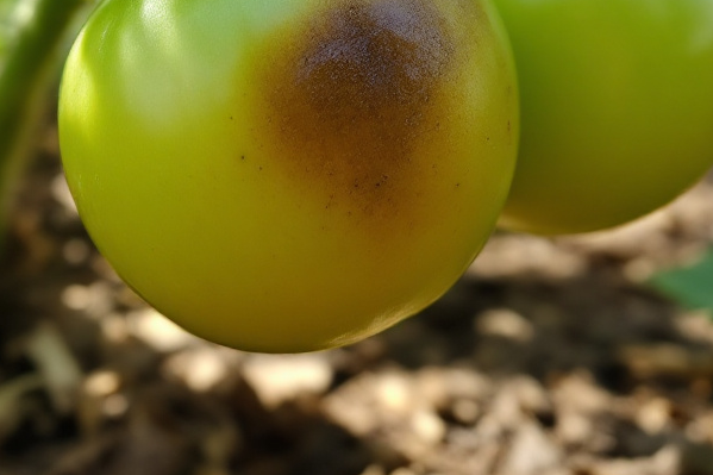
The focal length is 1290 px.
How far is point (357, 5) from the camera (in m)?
0.176
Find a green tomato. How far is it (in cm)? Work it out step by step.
Location: (292, 127)
Edges: (91, 231), (496, 23)
Apparent span = √((496 − 91)² + (231 − 23)²) = 455 px
Physical span ≈ 6.2 cm
Depth = focal length × physical span ÷ apparent span = 1290 × 6.2 ÷ 455 = 17.6 cm
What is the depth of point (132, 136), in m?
0.176
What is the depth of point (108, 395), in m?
0.311
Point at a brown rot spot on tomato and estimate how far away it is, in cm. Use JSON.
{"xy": [370, 89], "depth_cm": 17.6}
